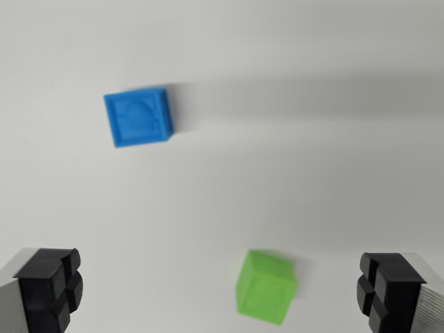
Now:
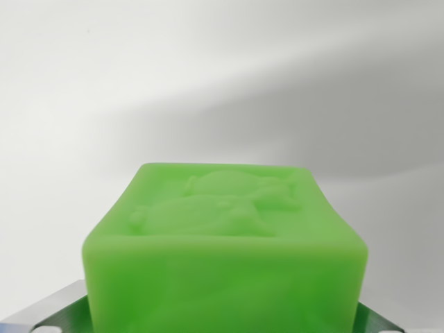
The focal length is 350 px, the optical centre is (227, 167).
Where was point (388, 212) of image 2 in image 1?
[327, 307]
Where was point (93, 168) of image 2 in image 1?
[196, 255]
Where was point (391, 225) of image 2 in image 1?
[327, 314]
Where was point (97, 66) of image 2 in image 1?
[214, 213]
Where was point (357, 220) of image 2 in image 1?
[312, 308]
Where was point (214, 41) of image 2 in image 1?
[268, 215]
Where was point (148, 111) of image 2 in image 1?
[230, 236]
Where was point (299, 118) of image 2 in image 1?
[296, 256]
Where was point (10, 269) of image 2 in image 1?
[136, 293]
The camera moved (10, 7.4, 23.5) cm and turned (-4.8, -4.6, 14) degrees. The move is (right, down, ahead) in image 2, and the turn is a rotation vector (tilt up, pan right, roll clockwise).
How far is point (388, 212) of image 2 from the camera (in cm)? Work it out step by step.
In image 1: (327, 307)
Lens distortion: small
Without the rotation = (327, 307) rotated by (4.8, 4.6, -14) degrees = (383, 246)
Shift in y = 246 - 212 = 34 px
Pixels from centre = 246 - 167 = 79 px
Depth = (focal length * move down - pixels from centre * move ahead) / shift = (350 * 7.4 - 79 * 23.5) / 34 = (2590 - 1856.5) / 34 = 733.5 / 34 = 21.6 cm
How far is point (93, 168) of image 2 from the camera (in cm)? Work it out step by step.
In image 1: (196, 255)
Lens distortion: small
Without the rotation = (196, 255) rotated by (4.8, 4.6, -14) degrees = (242, 226)
Shift in x = 242 - 93 = 149 px
Pixels from centre = 242 - 227 = 15 px
Depth = (focal length * move right - pixels from centre * move ahead) / shift = (350 * 10 - 15 * 23.5) / 149 = (3500 - 352.5) / 149 = 3147.5 / 149 = 21.1 cm
